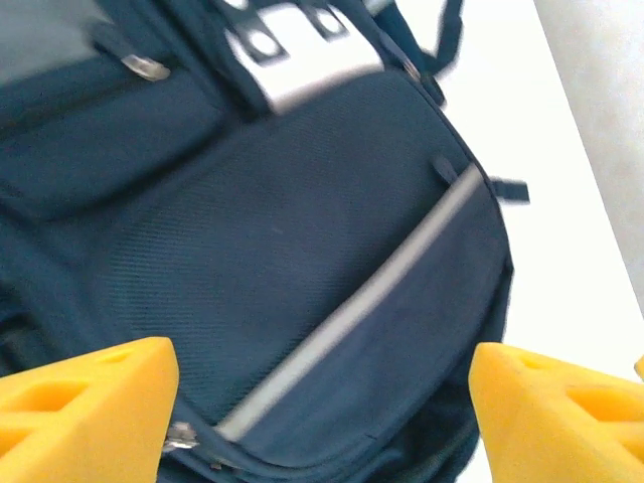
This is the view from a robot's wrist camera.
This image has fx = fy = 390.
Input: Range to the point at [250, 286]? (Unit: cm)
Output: Somewhere near 18.7 centimeters.
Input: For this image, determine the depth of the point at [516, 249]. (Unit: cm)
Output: About 40.8 centimeters.
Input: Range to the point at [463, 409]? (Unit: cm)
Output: 25.2 centimeters, roughly.
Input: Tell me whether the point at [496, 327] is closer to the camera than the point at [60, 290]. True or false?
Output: False.
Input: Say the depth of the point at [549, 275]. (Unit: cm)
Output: About 42.4 centimeters from the camera.
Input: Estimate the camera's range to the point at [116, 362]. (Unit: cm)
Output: About 7.8 centimeters.
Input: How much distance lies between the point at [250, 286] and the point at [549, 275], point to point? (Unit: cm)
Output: Around 37.0 centimeters.
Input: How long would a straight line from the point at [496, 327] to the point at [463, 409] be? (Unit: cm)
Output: I'd say 6.4 centimeters.
